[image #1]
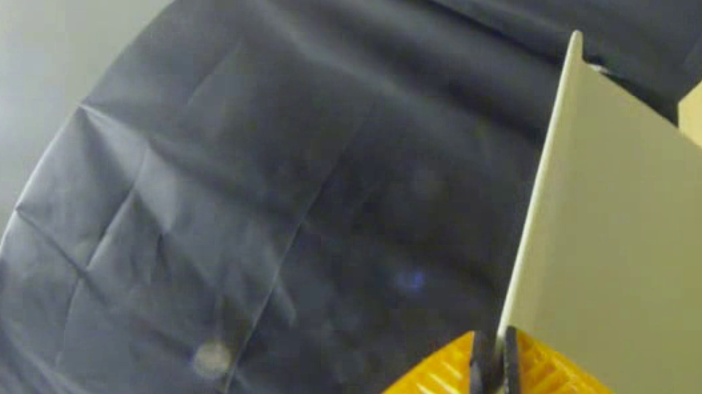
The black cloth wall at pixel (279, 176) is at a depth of 76.5 centimetres.
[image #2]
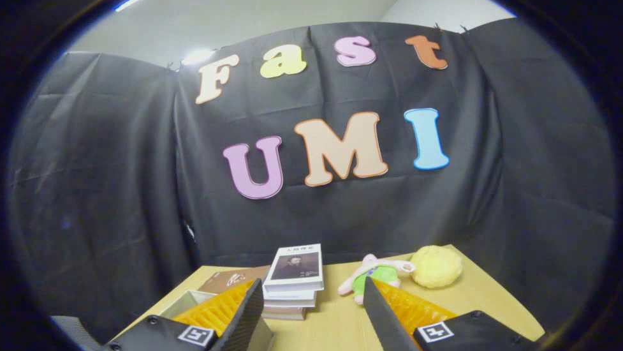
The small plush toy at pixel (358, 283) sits 49.4 centimetres from the camera.
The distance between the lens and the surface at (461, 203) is 76.2 centimetres.
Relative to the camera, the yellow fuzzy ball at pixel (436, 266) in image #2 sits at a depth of 46.0 centimetres.
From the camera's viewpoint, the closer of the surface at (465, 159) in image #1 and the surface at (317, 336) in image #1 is the surface at (317, 336) in image #1.
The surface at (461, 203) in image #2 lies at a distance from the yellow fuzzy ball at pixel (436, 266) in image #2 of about 47.2 centimetres.
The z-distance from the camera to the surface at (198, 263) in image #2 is 94.2 centimetres.
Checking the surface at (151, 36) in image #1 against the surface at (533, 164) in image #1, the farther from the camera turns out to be the surface at (151, 36) in image #1.
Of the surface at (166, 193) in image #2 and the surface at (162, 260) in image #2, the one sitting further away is the surface at (166, 193) in image #2.
